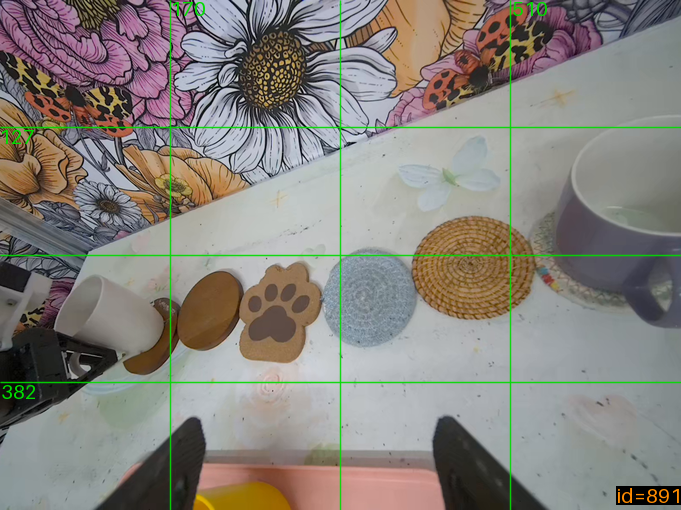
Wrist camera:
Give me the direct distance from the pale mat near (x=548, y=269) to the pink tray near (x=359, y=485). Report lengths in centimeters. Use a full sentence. The distance of the pale mat near (x=548, y=269) from the pink tray near (x=359, y=485) is about 24.1 centimeters.
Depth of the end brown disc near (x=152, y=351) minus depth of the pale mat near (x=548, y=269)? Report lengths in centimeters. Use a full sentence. From the viewpoint, the end brown disc near (x=152, y=351) is farther than the pale mat near (x=548, y=269) by approximately 11.8 centimeters.
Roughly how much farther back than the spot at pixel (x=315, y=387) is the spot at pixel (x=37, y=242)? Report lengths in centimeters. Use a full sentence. The depth offset of the spot at pixel (x=37, y=242) relative to the spot at pixel (x=315, y=387) is 29.5 centimeters.
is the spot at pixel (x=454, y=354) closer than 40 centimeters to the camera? Yes
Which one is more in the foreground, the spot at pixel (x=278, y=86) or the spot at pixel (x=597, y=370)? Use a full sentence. When the spot at pixel (x=278, y=86) and the spot at pixel (x=597, y=370) are compared by distance to the camera, the closer is the spot at pixel (x=597, y=370).
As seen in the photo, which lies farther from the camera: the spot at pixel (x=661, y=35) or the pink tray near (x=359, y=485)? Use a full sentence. As for the spot at pixel (x=661, y=35) and the pink tray near (x=359, y=485), the farther away is the spot at pixel (x=661, y=35).
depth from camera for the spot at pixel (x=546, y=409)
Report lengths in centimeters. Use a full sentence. The photo places the spot at pixel (x=546, y=409) at a depth of 22.5 centimeters.
